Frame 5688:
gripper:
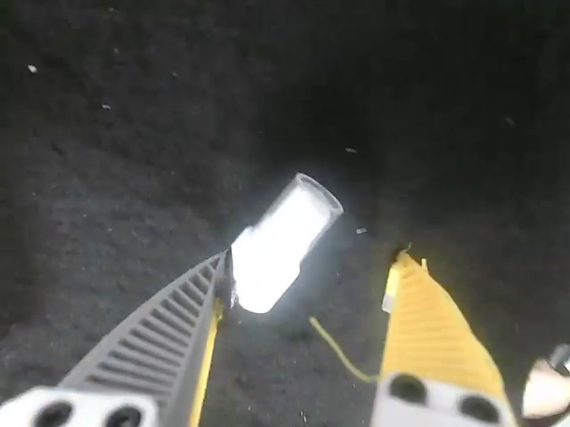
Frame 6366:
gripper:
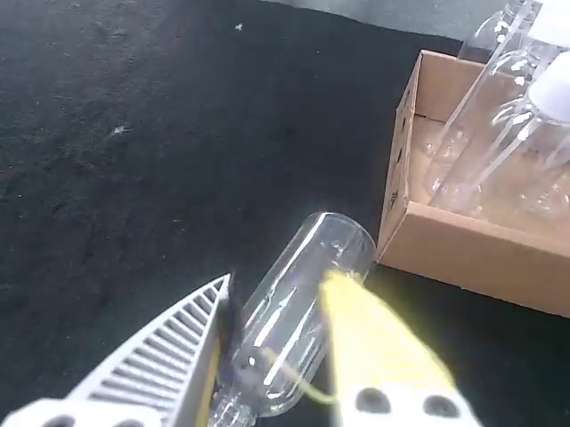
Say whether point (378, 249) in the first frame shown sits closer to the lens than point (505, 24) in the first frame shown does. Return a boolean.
False
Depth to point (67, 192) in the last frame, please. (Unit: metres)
0.252 m
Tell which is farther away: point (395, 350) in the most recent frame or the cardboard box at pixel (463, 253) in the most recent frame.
The cardboard box at pixel (463, 253) in the most recent frame
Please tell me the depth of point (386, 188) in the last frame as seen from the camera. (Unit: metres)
0.277 m
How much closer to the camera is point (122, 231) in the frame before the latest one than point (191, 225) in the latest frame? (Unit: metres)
0.093 m
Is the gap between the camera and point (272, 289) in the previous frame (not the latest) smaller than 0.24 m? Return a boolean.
True
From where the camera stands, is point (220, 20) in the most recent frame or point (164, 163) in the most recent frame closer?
Point (164, 163) in the most recent frame
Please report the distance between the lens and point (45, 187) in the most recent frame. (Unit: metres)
0.253 m
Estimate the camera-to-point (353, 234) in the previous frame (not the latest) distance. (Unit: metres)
0.146 m
